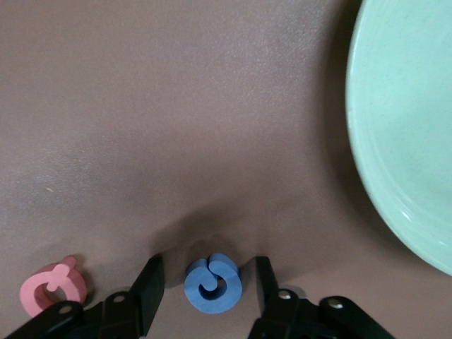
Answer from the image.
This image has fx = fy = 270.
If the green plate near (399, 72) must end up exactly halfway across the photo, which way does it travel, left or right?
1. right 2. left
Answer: 2.
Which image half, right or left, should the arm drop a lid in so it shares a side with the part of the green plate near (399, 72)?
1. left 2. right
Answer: 2.
